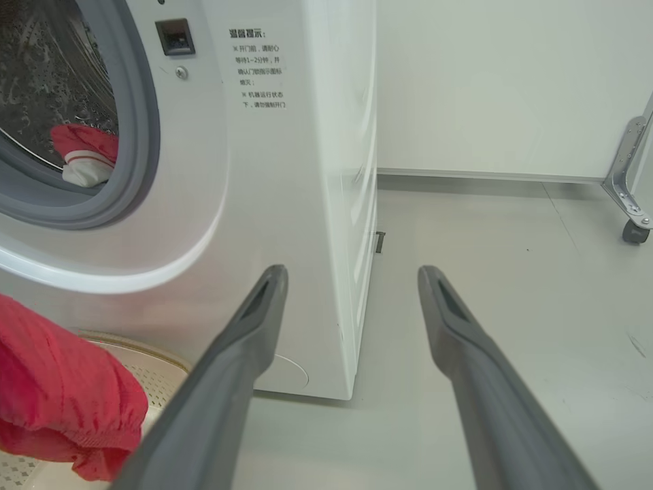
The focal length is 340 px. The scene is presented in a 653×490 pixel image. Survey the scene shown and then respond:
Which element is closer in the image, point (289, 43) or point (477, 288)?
point (289, 43)

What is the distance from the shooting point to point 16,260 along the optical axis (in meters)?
0.41

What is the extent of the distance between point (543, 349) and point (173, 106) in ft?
2.04

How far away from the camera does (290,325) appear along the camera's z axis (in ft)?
1.24

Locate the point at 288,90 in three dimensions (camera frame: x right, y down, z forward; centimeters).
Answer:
(-2.5, -10.1, 22.5)

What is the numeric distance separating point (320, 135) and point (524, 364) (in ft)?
1.66

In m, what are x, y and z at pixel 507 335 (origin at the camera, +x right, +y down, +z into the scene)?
(0.320, 0.159, 0.564)

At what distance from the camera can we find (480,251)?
753 millimetres

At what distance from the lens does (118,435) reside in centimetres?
29.5

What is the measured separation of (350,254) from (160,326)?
10.14 inches

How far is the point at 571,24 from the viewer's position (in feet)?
2.13

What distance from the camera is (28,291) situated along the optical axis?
1.386 feet

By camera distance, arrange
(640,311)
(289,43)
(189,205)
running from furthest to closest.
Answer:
(640,311), (189,205), (289,43)

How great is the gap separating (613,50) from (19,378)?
40.54 inches

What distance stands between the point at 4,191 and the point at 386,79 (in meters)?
0.71

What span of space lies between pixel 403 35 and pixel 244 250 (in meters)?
0.65

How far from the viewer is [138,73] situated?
251mm

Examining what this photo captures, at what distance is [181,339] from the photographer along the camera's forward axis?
1.415 feet

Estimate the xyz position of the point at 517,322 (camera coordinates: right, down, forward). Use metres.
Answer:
(0.350, 0.141, 0.584)

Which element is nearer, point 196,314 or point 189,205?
point 189,205

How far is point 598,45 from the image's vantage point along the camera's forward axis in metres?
0.66

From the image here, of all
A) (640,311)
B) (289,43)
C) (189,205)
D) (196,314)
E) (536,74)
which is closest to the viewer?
(289,43)

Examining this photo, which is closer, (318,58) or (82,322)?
(318,58)
